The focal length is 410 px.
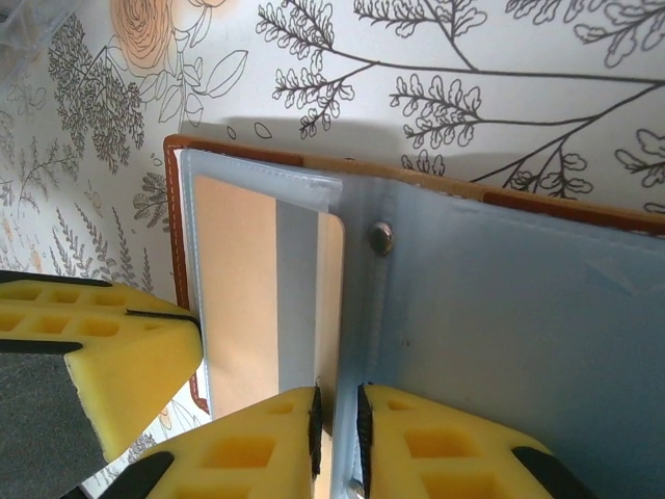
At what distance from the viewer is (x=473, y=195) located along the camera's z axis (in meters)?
0.069

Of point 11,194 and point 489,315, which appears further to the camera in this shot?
point 11,194

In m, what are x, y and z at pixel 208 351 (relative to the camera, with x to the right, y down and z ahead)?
(-0.040, 0.033, 0.128)

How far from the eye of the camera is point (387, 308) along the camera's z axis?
0.268 feet

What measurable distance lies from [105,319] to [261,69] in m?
0.084

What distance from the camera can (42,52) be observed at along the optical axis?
188 millimetres

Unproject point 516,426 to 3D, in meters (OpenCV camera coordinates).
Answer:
(0.032, 0.031, 0.070)

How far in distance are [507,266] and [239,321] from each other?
73 mm

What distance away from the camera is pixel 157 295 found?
0.167 m

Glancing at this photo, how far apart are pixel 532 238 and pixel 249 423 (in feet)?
0.185

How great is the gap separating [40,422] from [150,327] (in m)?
0.035

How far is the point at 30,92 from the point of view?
0.680 ft

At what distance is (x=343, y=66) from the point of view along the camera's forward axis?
3.44 inches

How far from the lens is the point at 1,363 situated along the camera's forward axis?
0.093 m

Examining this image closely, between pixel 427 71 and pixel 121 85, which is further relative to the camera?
pixel 121 85

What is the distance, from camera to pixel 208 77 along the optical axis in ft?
0.382

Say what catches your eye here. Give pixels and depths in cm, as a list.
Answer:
- tan card (234, 301): 11.0 cm

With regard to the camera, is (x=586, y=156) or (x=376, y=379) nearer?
(x=586, y=156)
